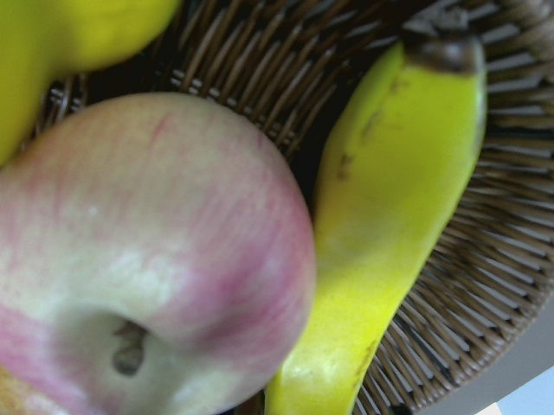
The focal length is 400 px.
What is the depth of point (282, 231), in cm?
8.8
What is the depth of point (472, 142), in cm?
9.4
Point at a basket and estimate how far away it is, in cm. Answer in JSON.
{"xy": [283, 62], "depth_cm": 12.4}
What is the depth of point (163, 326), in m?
0.080
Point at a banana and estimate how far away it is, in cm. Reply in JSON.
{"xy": [402, 146], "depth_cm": 9.3}
